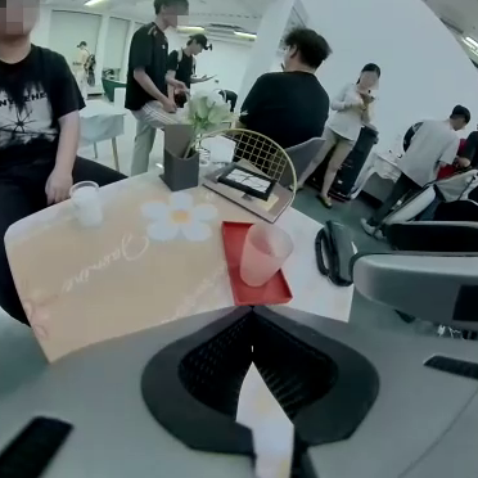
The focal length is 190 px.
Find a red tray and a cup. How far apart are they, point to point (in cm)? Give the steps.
Red tray: at (275, 292), depth ≈ 32.6 cm
Cup: at (269, 246), depth ≈ 32.3 cm
Gap across the image ≈ 8.5 cm
Depth gap = 32.6 - 32.3 = 0.3 cm
Distance = √(gap across the image² + depth gap²) = √(8.5² + 0.3²) = 8.5 cm
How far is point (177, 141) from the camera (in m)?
0.468
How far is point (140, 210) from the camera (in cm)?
39.6
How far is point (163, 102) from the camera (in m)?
1.295
